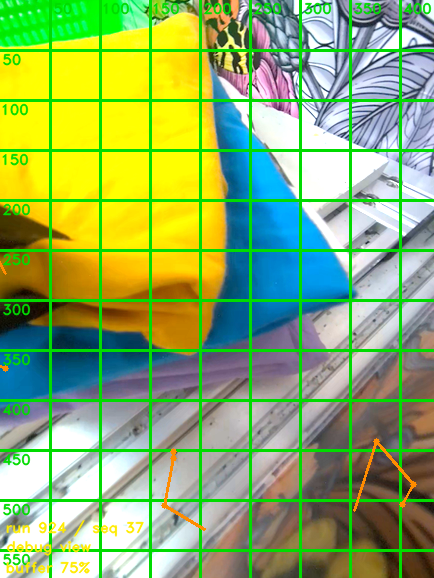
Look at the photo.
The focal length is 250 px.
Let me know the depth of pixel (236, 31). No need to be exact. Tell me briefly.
Close to 9 inches.
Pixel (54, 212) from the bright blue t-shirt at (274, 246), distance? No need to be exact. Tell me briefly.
Roughly 3 inches.
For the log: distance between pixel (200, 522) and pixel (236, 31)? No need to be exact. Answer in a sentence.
I get 16 inches.
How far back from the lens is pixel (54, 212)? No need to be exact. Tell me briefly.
Looks like 3 inches.
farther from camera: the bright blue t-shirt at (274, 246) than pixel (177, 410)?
No.
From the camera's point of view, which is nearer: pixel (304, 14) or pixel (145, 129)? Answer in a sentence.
Pretty sure it's pixel (145, 129).
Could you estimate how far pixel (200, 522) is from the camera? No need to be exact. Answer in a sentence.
It's 5 inches away.
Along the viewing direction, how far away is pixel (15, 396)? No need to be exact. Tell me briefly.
Close to 3 inches.
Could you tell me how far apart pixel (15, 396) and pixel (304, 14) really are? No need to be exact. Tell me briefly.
Best guess: 12 inches.
